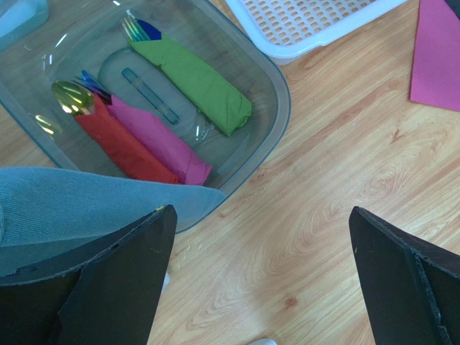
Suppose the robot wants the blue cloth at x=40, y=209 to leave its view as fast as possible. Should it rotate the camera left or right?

right

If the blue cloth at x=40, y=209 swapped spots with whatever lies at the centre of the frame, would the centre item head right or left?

left

